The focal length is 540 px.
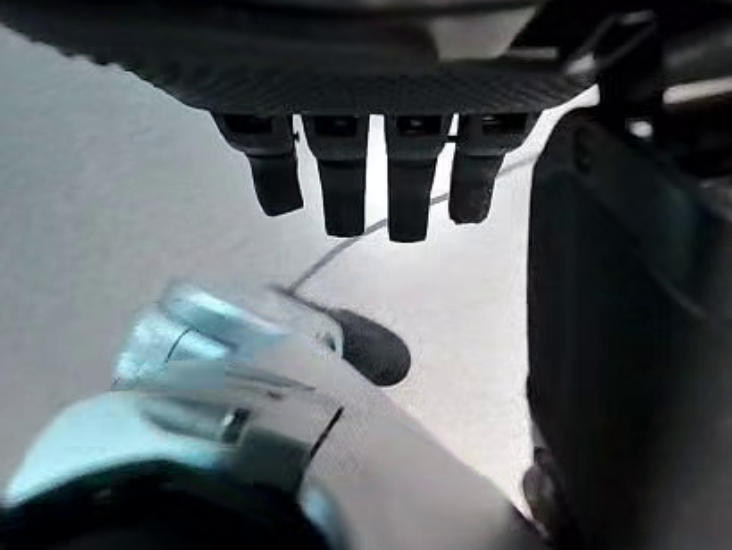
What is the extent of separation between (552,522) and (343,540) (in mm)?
33

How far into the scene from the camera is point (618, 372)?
5.8 centimetres

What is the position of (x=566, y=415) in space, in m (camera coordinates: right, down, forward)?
(0.026, 0.018, 0.068)

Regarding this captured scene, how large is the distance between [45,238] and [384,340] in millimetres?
355

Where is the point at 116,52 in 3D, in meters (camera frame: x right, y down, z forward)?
(-0.024, -0.021, 0.054)

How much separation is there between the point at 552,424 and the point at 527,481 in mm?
21

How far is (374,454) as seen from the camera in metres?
0.09

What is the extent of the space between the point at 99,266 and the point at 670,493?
590mm

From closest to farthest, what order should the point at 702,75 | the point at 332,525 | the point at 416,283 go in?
the point at 702,75, the point at 332,525, the point at 416,283

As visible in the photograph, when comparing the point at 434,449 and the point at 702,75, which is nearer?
the point at 702,75

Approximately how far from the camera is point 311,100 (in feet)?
0.23

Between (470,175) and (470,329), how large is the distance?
1.417 ft

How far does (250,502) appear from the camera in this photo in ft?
0.27

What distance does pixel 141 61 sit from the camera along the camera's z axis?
0.06 meters

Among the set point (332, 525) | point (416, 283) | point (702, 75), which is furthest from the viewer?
point (416, 283)

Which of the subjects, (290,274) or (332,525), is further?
(290,274)

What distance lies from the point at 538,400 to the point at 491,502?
2.0 cm

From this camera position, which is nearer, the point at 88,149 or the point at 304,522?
the point at 304,522

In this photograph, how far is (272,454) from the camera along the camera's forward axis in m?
0.09

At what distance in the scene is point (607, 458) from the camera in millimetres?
63

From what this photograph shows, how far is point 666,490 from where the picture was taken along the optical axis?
0.196 ft

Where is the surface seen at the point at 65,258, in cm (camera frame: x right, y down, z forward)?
(-30.2, -1.7, 56.3)

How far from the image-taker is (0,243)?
22.07 inches
